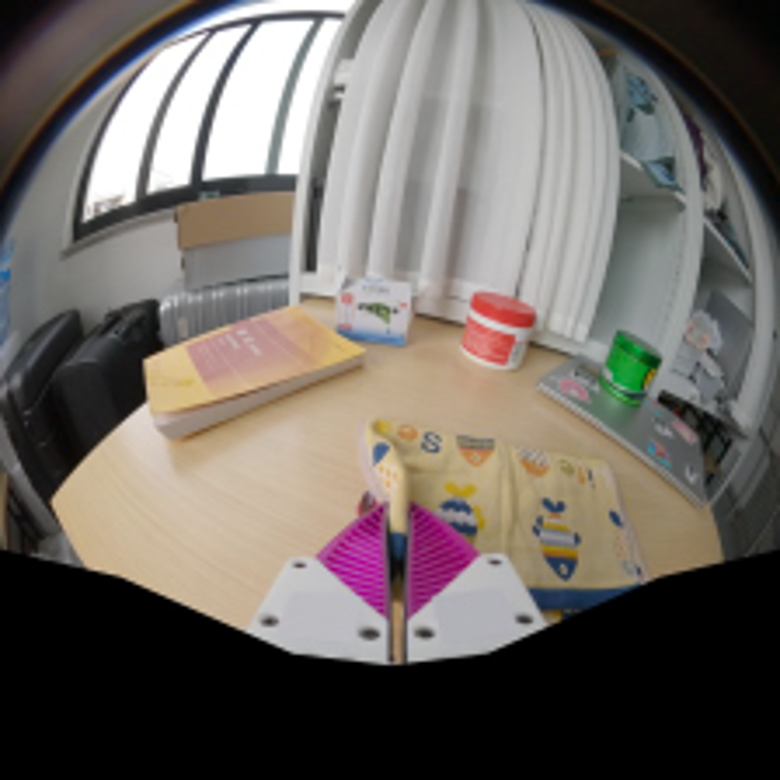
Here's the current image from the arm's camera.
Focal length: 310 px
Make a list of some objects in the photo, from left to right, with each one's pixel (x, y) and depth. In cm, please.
- silver suitcase: [182, 315], 62.8 cm
- yellow book: [221, 374], 27.6 cm
- cardboard box: [231, 238], 61.6 cm
- small white box: [367, 308], 40.6 cm
- white jar red lid: [506, 311], 36.7 cm
- green can: [632, 363], 33.1 cm

